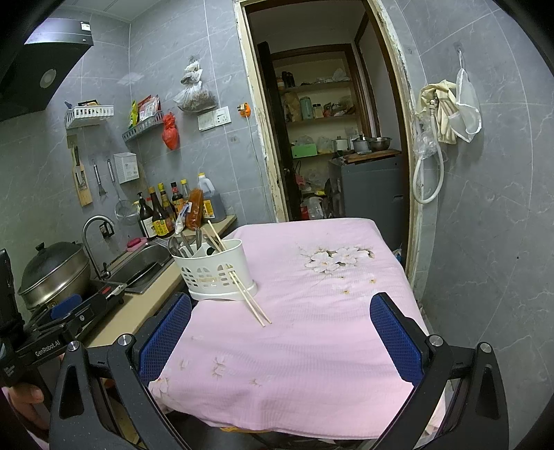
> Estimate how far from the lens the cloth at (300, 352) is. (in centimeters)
Its depth is about 30.2 cm.
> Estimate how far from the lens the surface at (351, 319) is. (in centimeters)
Its depth is about 34.5 cm.
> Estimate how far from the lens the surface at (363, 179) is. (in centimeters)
Its depth is about 126.0 cm.
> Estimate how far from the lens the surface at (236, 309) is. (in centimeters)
Its depth is about 44.1 cm.
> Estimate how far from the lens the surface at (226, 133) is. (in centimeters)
Its depth is about 92.6 cm.
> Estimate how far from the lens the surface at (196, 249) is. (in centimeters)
Its depth is about 50.8 cm.
